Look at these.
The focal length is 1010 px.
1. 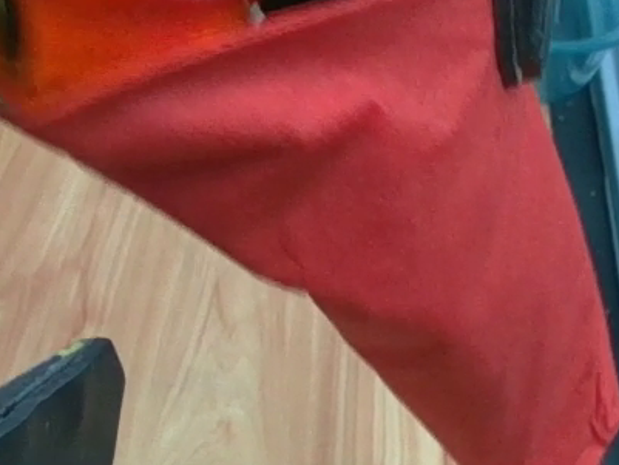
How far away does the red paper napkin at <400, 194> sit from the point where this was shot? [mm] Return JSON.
{"result_mm": 115}
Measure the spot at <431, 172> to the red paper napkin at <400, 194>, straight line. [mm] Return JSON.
{"result_mm": 5}
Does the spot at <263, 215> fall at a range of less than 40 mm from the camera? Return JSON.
{"result": false}
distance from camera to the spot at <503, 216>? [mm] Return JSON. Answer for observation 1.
{"result_mm": 133}
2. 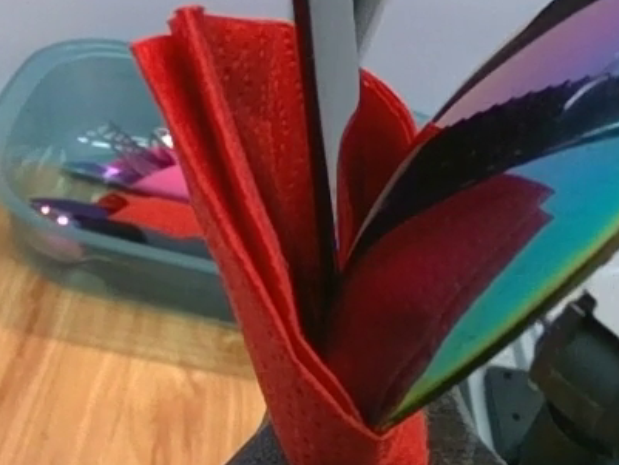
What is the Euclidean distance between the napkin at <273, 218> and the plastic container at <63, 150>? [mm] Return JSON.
{"result_mm": 689}
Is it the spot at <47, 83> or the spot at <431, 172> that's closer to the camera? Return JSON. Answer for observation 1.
{"result": "spot at <47, 83>"}
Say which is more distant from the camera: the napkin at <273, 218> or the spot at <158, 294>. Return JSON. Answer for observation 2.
{"result": "spot at <158, 294>"}
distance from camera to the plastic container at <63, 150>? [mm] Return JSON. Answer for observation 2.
{"result_mm": 759}
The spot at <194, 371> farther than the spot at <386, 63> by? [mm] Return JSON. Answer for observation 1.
{"result_mm": 377}
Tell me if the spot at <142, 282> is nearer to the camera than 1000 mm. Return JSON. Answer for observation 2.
{"result": true}
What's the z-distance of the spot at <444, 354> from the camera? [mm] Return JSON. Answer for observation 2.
{"result_mm": 84}
